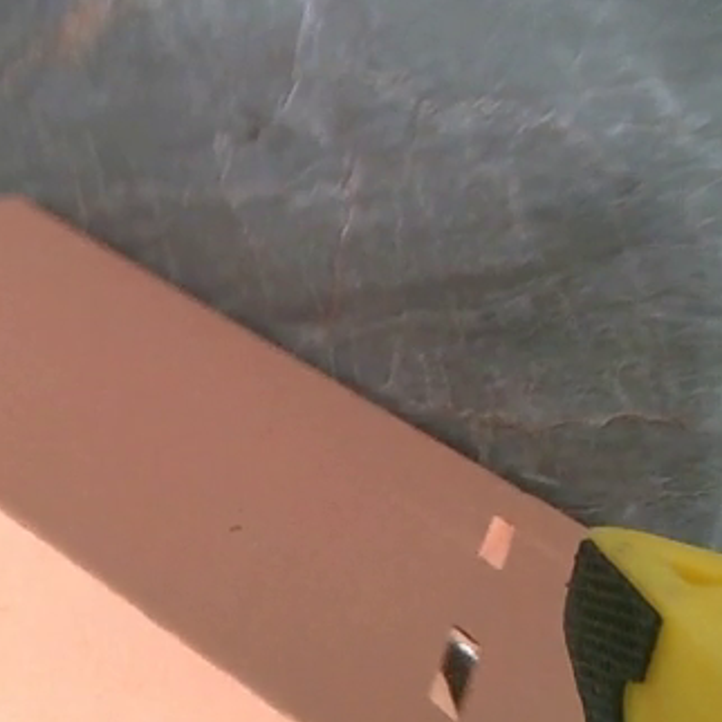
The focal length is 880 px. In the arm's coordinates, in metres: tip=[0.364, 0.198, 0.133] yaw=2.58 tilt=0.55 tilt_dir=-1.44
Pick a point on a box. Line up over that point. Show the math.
Box: pixel (238, 581)
Going straight down, the gripper lands at: (449, 372)
Offset right in the image: about -0.015 m
Offset up in the image: about -0.015 m
Image right, in the arm's axes = (cos(yaw), sin(yaw)) = (cos(2.58), sin(2.58)) = (-0.846, 0.533)
Image up, in the arm's axes = (-sin(yaw), cos(yaw)) = (-0.533, -0.846)
Move = offset right * image right + offset up * image up = -0.015 * (-0.846, 0.533) + (-0.015) * (-0.533, -0.846) = (0.021, 0.005) m
Goal = tip + move = (0.364, 0.198) + (0.021, 0.005) = (0.385, 0.203) m
Distance to move = sqrt(0.021^2 + 0.005^2) = 0.022 m
Lined up before the move (within 0.02 m)? 0.022 >= 0.02, so no
